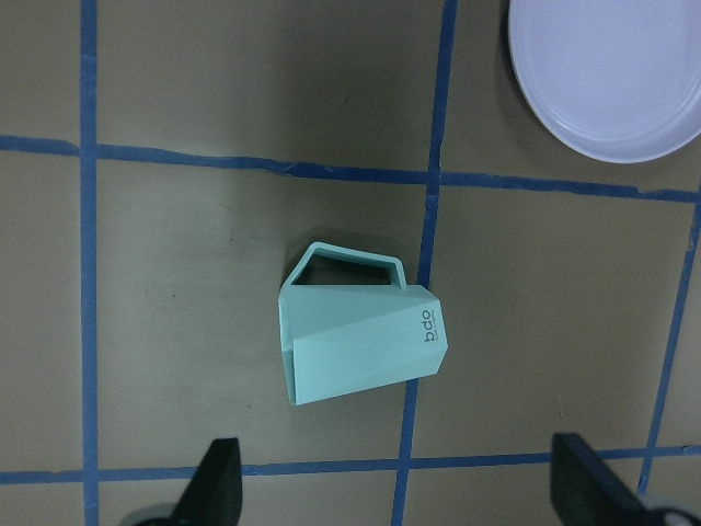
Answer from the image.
Measured only along the gripper's pointing direction, how far away from the fingertips is the cup?

0.156 meters

teleop check: sideways distance from claw to the cup?

0.012 meters to the left

